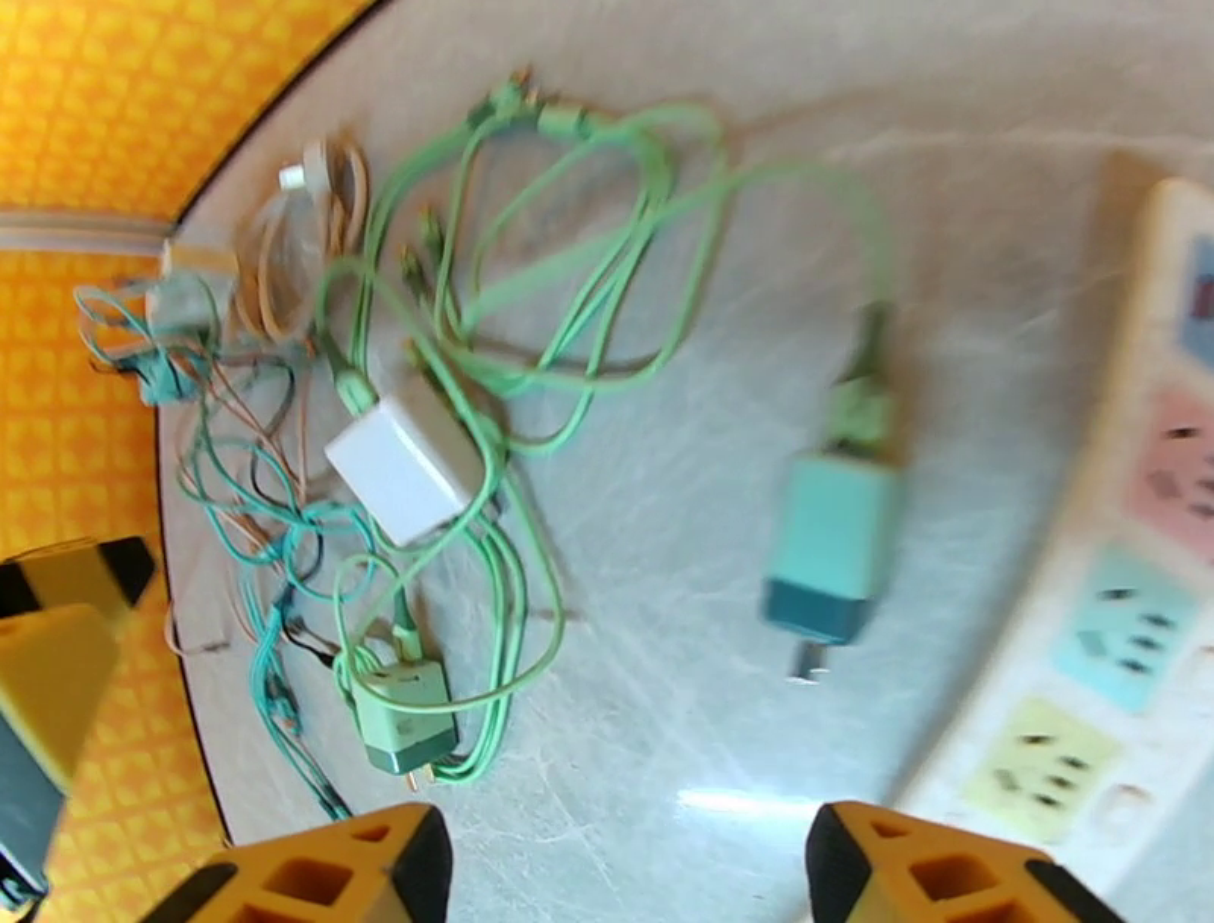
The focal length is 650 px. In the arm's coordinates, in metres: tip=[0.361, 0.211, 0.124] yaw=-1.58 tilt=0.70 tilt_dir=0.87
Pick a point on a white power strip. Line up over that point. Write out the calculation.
White power strip: at (1122, 577)
Where the gripper would land: (838, 637)
Gap right in the image ≈ 0.083 m
Gap up in the image ≈ 0.028 m
Image right, in the arm's axes = (cos(yaw), sin(yaw)) = (cos(-1.58), sin(-1.58)) = (-0.009, -1.000)
Image up, in the arm's axes = (-sin(yaw), cos(yaw)) = (1.000, -0.009)
Move = gap right · image right + gap up · image up = 0.083 · (-0.009, -1.000) + 0.028 · (1.000, -0.009) = (0.027, -0.083) m
Target = tip + move = (0.361, 0.211) + (0.027, -0.083) = (0.388, 0.128) m
Length of the move = √(0.027² + (-0.083)²) = 0.087 m
Lined up to begin with (within 0.02 m)? 0.087 ≥ 0.02, so no
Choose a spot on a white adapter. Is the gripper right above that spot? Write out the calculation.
White adapter: at (402, 463)
Where the gripper would land: (838, 637)
Gap right in the image ≈ -0.146 m
Gap up in the image ≈ 0.055 m
Image right, in the arm's axes = (cos(yaw), sin(yaw)) = (cos(-1.58), sin(-1.58)) = (-0.009, -1.000)
Image up, in the arm's axes = (-sin(yaw), cos(yaw)) = (1.000, -0.009)
Move = gap right · image right + gap up · image up = -0.146 · (-0.009, -1.000) + 0.055 · (1.000, -0.009) = (0.056, 0.146) m
Target = tip + move = (0.361, 0.211) + (0.056, 0.146) = (0.417, 0.357) m
Length of the move = √(0.056² + 0.146²) = 0.156 m
Lined up (within 0.02 m)? 0.156 ≥ 0.02, so no
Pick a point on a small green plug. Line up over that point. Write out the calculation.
Small green plug: at (402, 729)
Where the gripper would land: (838, 637)
Gap right in the image ≈ -0.173 m
Gap up in the image ≈ -0.061 m
Image right, in the arm's axes = (cos(yaw), sin(yaw)) = (cos(-1.58), sin(-1.58)) = (-0.009, -1.000)
Image up, in the arm's axes = (-sin(yaw), cos(yaw)) = (1.000, -0.009)
Move = gap right · image right + gap up · image up = -0.173 · (-0.009, -1.000) + (-0.061) · (1.000, -0.009) = (-0.059, 0.174) m
Target = tip + move = (0.361, 0.211) + (-0.059, 0.174) = (0.302, 0.385) m
Length of the move = √((-0.059)² + 0.174²) = 0.184 m
Lined up to begin with (within 0.02 m)? 0.184 ≥ 0.02, so no
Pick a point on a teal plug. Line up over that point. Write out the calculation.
Teal plug: at (826, 545)
Where the gripper would land: (838, 637)
Gap right in the image ≈ 0.005 m
Gap up in the image ≈ 0.034 m
Image right, in the arm's axes = (cos(yaw), sin(yaw)) = (cos(-1.58), sin(-1.58)) = (-0.009, -1.000)
Image up, in the arm's axes = (-sin(yaw), cos(yaw)) = (1.000, -0.009)
Move = gap right · image right + gap up · image up = 0.005 · (-0.009, -1.000) + 0.034 · (1.000, -0.009) = (0.034, -0.005) m
Target = tip + move = (0.361, 0.211) + (0.034, -0.005) = (0.395, 0.206) m
Length of the move = √(0.034² + (-0.005)²) = 0.034 m
Lined up to begin with (within 0.02 m)? 0.034 ≥ 0.02, so no
